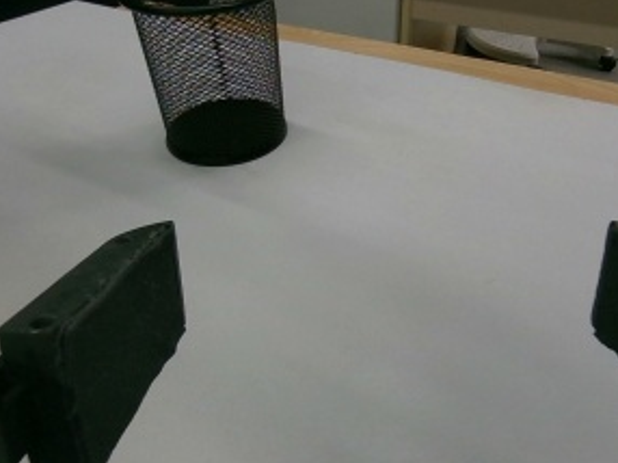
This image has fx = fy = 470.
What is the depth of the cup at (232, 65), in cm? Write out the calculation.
Physical span ≈ 7.5 cm
Edge pixels: (151, 69), (280, 63)
Span in pixels = sqrt((280 - 151)^2 + (69 - 63)^2) = 129 px
Depth = focal length * physical span / span in pixels = 470 * 7.5 / 129 = 27.3 cm
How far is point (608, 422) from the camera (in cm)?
16.8
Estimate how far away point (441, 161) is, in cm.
30.1
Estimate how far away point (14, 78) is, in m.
0.41
